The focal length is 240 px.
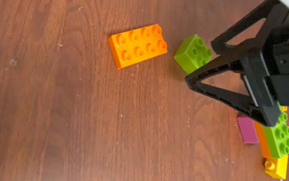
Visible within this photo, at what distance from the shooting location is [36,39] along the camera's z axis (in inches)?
7.78

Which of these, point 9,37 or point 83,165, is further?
point 83,165

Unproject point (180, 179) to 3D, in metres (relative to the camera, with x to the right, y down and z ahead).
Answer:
(0.035, 0.088, 0.268)

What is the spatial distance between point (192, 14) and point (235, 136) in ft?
0.502

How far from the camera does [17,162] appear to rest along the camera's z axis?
6.97 inches

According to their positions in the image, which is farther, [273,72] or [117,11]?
[117,11]

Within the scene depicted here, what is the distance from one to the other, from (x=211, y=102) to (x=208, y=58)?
5.0 cm

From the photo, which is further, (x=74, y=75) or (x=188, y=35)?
(x=188, y=35)

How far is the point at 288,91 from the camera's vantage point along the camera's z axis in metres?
0.198

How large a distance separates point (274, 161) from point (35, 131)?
307 mm

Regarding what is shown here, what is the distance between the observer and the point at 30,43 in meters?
0.194

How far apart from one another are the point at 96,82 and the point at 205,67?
0.110m

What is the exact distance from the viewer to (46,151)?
0.629 ft

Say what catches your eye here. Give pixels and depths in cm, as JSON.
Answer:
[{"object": "green toy block", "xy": [279, 134], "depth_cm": 33.1}]

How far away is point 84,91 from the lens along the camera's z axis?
219mm

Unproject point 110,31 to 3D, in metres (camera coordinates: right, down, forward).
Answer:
(-0.037, -0.058, 0.244)

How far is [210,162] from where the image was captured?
0.967 ft

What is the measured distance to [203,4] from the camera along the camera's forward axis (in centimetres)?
33.2
